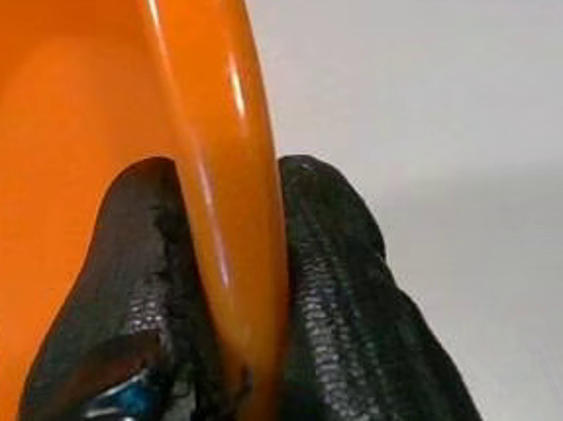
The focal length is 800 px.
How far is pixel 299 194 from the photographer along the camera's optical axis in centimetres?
7.5

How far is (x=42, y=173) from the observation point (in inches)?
6.50

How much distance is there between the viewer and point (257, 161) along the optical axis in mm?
67

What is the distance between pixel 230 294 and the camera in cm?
6.6

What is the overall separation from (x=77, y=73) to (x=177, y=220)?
9.1 cm

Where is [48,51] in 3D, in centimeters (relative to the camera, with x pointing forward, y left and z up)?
(15.8, 4.9, 3.3)

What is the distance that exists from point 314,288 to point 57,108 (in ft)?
0.353

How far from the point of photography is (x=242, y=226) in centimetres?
6.7

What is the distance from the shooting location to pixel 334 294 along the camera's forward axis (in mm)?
66

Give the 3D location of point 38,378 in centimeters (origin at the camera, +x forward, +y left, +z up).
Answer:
(6.1, 1.9, -1.3)

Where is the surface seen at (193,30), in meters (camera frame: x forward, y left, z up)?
(0.066, 0.008, 0.015)

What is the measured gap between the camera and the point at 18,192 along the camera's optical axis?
0.560 feet

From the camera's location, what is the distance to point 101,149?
0.151m

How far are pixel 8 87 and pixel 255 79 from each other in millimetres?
117

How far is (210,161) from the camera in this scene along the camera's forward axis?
0.066 m

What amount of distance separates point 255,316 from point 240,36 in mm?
24
